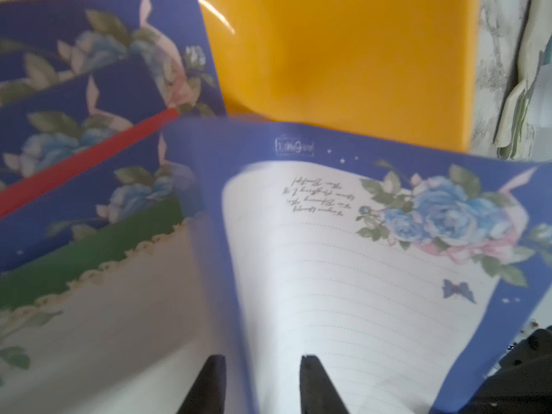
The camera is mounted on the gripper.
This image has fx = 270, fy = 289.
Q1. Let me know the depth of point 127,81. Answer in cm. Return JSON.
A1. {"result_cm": 7.8}

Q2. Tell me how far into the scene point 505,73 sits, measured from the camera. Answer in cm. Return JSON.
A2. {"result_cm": 37.1}

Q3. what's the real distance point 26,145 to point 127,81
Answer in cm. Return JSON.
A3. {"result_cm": 3.0}

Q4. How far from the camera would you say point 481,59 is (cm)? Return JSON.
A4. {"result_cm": 30.1}

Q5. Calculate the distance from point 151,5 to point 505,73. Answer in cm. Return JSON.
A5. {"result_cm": 45.2}

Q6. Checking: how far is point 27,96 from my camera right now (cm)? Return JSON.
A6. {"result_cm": 6.4}

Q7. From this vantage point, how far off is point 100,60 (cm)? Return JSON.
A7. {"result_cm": 7.3}

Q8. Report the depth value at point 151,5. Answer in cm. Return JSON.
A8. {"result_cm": 7.9}

